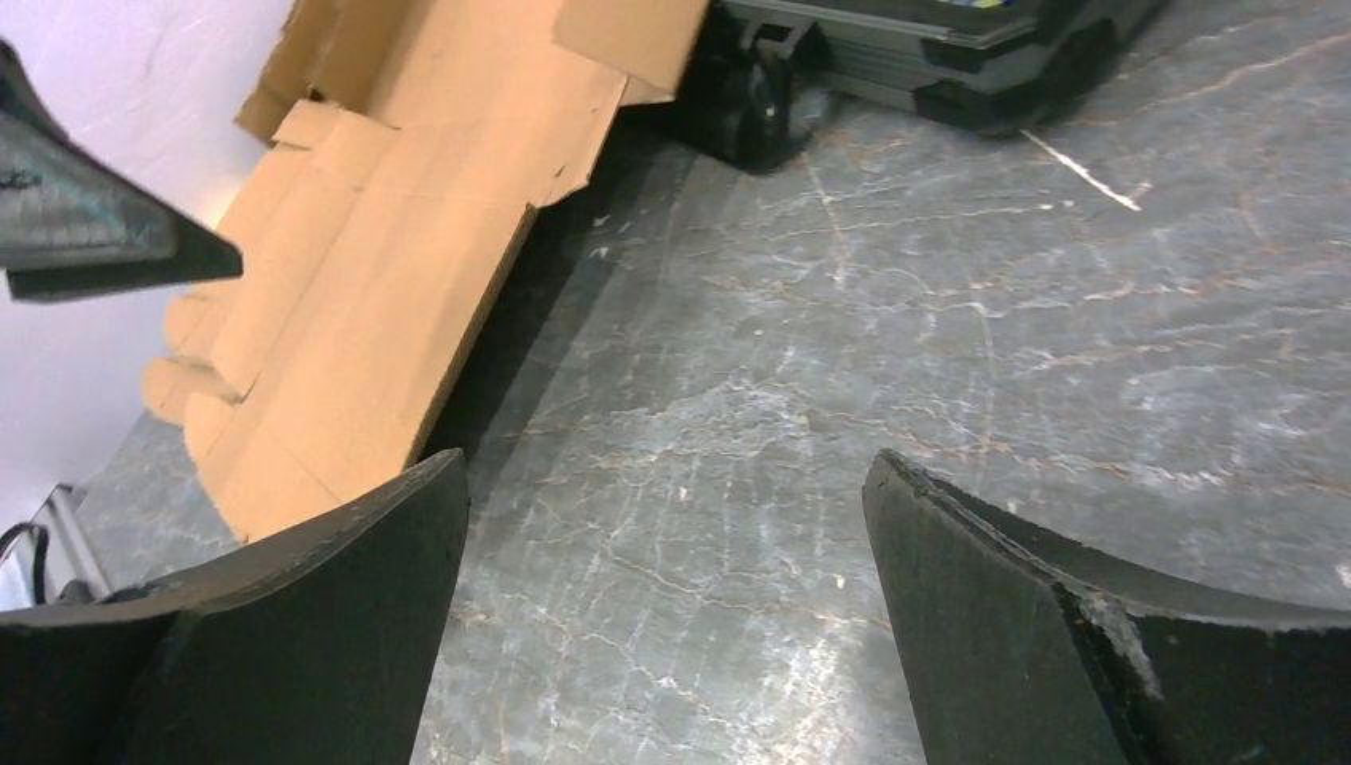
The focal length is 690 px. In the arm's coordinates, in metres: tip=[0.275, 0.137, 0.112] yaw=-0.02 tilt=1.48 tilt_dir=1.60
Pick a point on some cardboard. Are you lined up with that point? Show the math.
Cardboard: at (448, 139)
Going straight down, the gripper lands at: (831, 585)
Offset right in the picture ~ -0.218 m
Offset up in the picture ~ 0.333 m
Picture right, in the arm's axes = (cos(yaw), sin(yaw)) = (cos(-0.02), sin(-0.02)) = (1.000, -0.020)
Picture up, in the arm's axes = (-sin(yaw), cos(yaw)) = (0.020, 1.000)
Move = offset right * picture right + offset up * picture up = -0.218 * (1.000, -0.020) + 0.333 * (0.020, 1.000) = (-0.211, 0.337) m
New position = tip + move = (0.275, 0.137) + (-0.211, 0.337) = (0.064, 0.474) m
Length of the move = sqrt((-0.211)**2 + 0.337**2) = 0.398 m
Lined up (within 0.02 m)? 0.398 >= 0.02, so no
